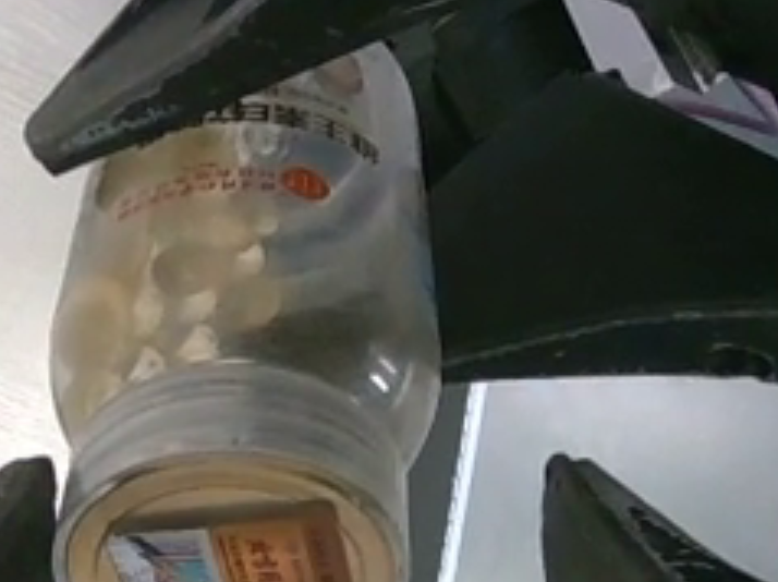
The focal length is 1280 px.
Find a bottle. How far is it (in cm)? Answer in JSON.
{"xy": [243, 338], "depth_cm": 14.6}
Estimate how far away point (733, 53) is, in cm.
16.5
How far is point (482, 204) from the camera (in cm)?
20.5
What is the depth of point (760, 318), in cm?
16.1
